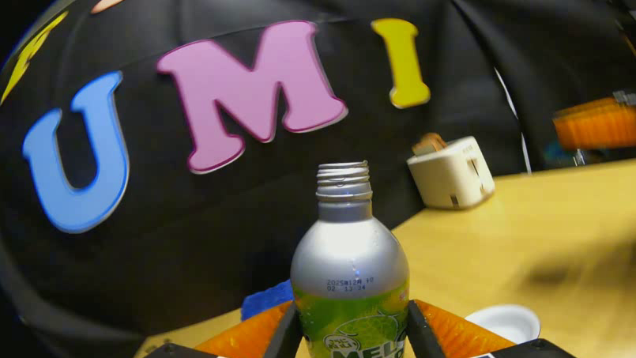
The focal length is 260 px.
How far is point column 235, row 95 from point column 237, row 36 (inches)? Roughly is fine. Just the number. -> 6
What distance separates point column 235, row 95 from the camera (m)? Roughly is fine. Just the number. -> 0.43
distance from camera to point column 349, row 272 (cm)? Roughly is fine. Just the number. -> 10
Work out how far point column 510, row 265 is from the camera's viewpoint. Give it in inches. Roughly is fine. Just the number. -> 10
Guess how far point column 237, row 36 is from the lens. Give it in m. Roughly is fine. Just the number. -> 0.42
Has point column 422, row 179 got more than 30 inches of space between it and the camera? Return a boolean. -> false
